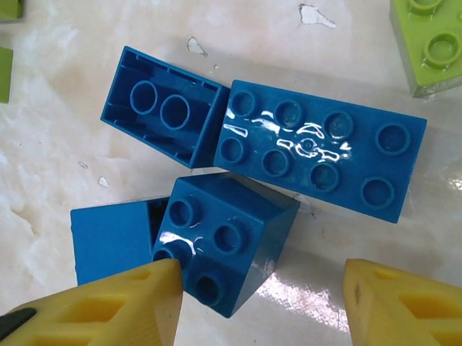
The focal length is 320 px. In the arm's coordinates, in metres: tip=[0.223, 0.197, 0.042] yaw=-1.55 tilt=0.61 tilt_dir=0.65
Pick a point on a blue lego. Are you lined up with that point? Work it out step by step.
Blue lego: at (226, 223)
Spot straight below the gripper: (277, 262)
Gap right in the image ≈ -0.009 m
Gap up in the image ≈ 0.016 m
Image right, in the arm's axes = (cos(yaw), sin(yaw)) = (cos(-1.55), sin(-1.55)) = (0.021, -1.000)
Image up, in the arm's axes = (-sin(yaw), cos(yaw)) = (1.000, 0.021)
Move = gap right × image right + gap up × image up = -0.009 × (0.021, -1.000) + 0.016 × (1.000, 0.021) = (0.016, 0.009) m
New position = tip + move = (0.223, 0.197) + (0.016, 0.009) = (0.239, 0.206) m
Length of the move = √(0.016² + 0.009²) = 0.018 m
Lined up (within 0.02 m)? 0.018 < 0.02, so yes
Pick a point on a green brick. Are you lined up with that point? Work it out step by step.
Green brick: at (455, 14)
Spot straight below the gripper: (277, 262)
Gap right in the image ≈ 0.053 m
Gap up in the image ≈ 0.074 m
Image right, in the arm's axes = (cos(yaw), sin(yaw)) = (cos(-1.55), sin(-1.55)) = (0.021, -1.000)
Image up, in the arm's axes = (-sin(yaw), cos(yaw)) = (1.000, 0.021)
Move = gap right × image right + gap up × image up = 0.053 × (0.021, -1.000) + 0.074 × (1.000, 0.021) = (0.075, -0.051) m
New position = tip + move = (0.223, 0.197) + (0.075, -0.051) = (0.298, 0.146) m
Length of the move = √(0.075² + (-0.051)²) = 0.091 m
Lined up (within 0.02 m)? 0.091 ≥ 0.02, so no
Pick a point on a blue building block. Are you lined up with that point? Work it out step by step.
Blue building block: at (160, 103)
Spot straight below the gripper: (277, 262)
Gap right in the image ≈ -0.046 m
Gap up in the image ≈ 0.056 m
Image right, in the arm's axes = (cos(yaw), sin(yaw)) = (cos(-1.55), sin(-1.55)) = (0.021, -1.000)
Image up, in the arm's axes = (-sin(yaw), cos(yaw)) = (1.000, 0.021)
Move = gap right × image right + gap up × image up = -0.046 × (0.021, -1.000) + 0.056 × (1.000, 0.021) = (0.055, 0.047) m
New position = tip + move = (0.223, 0.197) + (0.055, 0.047) = (0.278, 0.244) m
Length of the move = √(0.055² + 0.047²) = 0.072 m
Lined up (within 0.02 m)? 0.072 ≥ 0.02, so no
